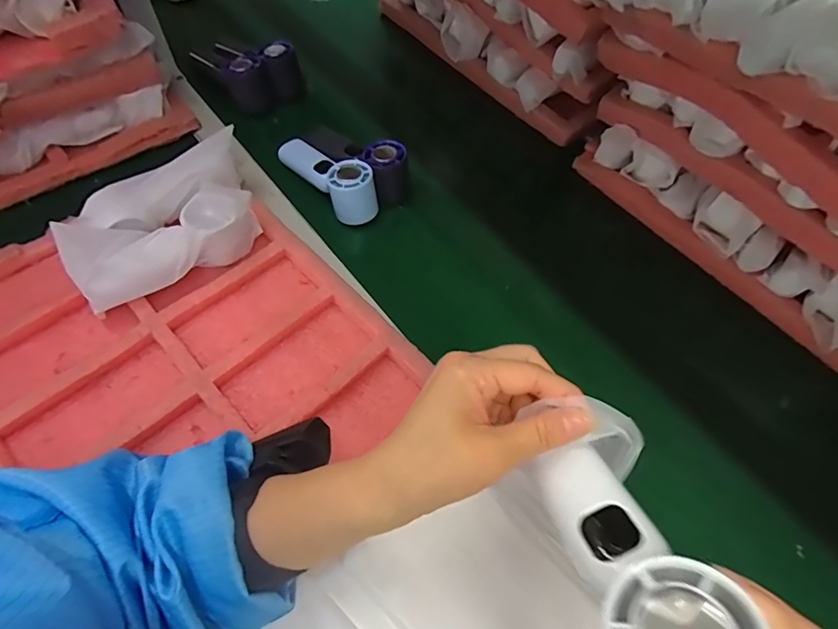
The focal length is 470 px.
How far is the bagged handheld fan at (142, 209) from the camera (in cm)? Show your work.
Edges: (70, 279), (248, 191)
Actual size: about 20.4 cm
Size in the image = sqrt((248 - 70)^2 + (279 - 191)^2) = 199 px
Distance from the camera = focal length * actual size / size in the image = 470 * 20.4 / 199 = 48.2 cm
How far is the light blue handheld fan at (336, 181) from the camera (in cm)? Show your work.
Edges: (293, 138), (372, 220)
Actual size: about 14.1 cm
Size in the image = sqrt((372 - 293)^2 + (220 - 138)^2) = 114 px
Distance from the camera = focal length * actual size / size in the image = 470 * 14.1 / 114 = 58.1 cm
